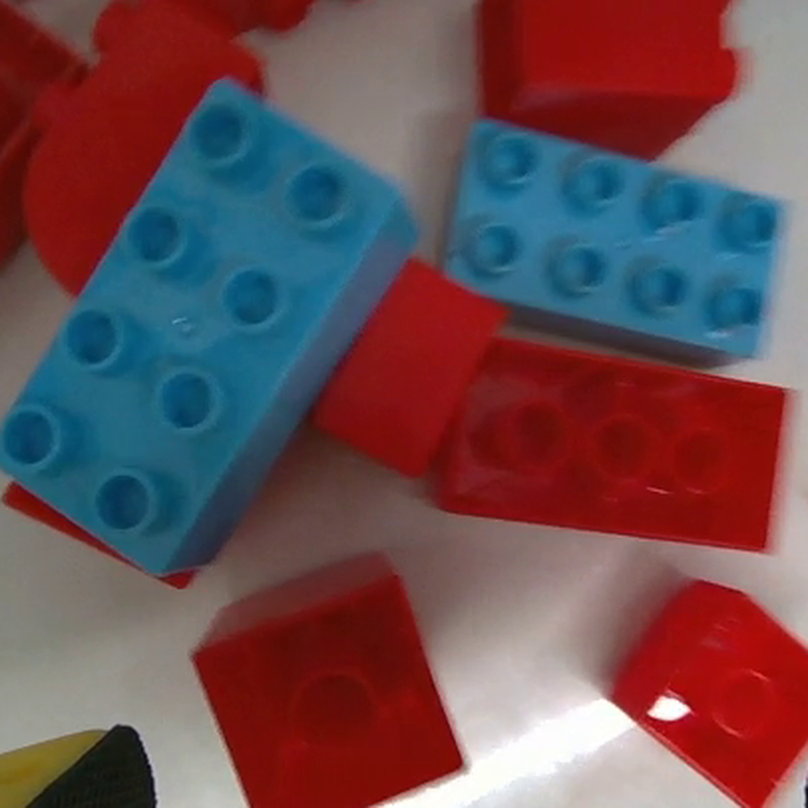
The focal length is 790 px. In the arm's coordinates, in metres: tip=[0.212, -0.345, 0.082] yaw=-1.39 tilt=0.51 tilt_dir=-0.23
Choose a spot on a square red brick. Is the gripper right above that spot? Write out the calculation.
Square red brick: pixel (327, 697)
Spot straight below the gripper: (443, 714)
Error right in the picture: about -0.017 m
Error up in the picture: about 0.003 m
Picture right, in the arm's axes = (cos(yaw), sin(yaw)) = (cos(-1.39), sin(-1.39)) = (0.180, -0.984)
Picture up, in the arm's axes = (-sin(yaw), cos(yaw)) = (0.984, 0.180)
Move = error right * picture right + error up * picture up = -0.017 * (0.180, -0.984) + 0.003 * (0.984, 0.180) = (0.000, 0.017) m
Goal = tip + move = (0.212, -0.345) + (0.000, 0.017) = (0.212, -0.328) m
Distance to move = sqrt(0.000^2 + 0.017^2) = 0.017 m
Lined up (within 0.02 m)? 0.017 < 0.02, so yes
